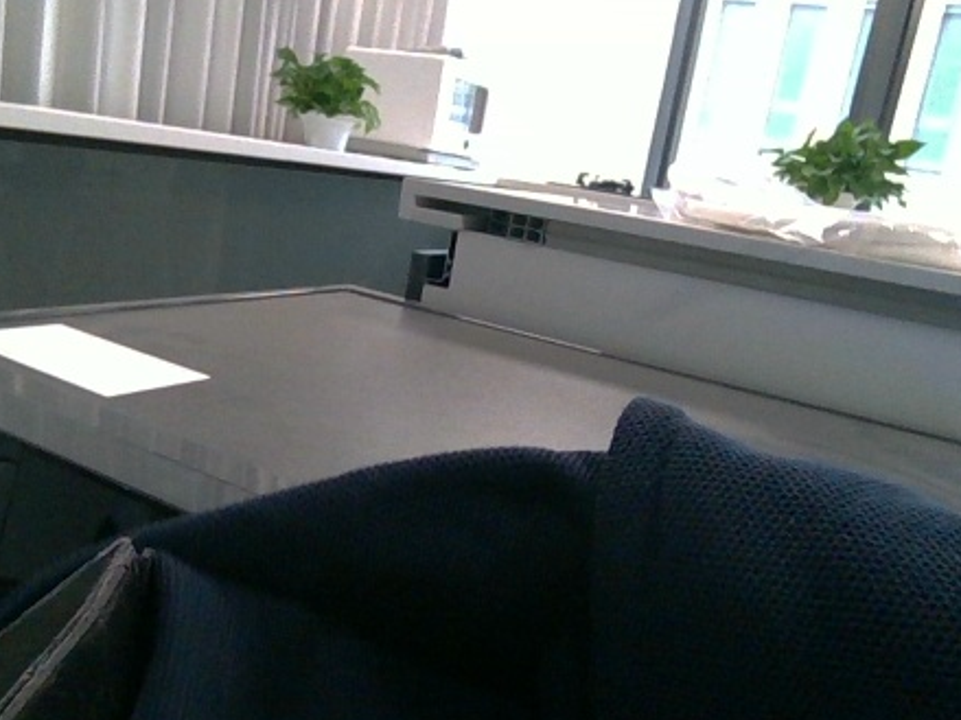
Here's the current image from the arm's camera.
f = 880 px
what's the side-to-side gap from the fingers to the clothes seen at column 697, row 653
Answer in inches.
0.7 in right
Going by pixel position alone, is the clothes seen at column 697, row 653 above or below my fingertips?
below
